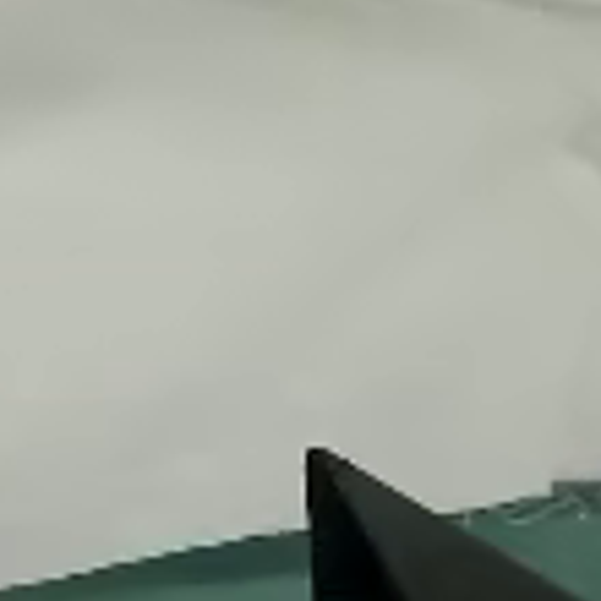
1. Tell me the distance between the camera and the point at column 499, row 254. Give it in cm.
32 cm
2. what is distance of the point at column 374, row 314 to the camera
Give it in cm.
30 cm
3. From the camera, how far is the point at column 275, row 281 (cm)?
29 cm
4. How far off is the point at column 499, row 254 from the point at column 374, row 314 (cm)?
4 cm
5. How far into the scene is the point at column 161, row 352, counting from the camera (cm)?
28 cm
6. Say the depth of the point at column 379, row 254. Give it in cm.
30 cm
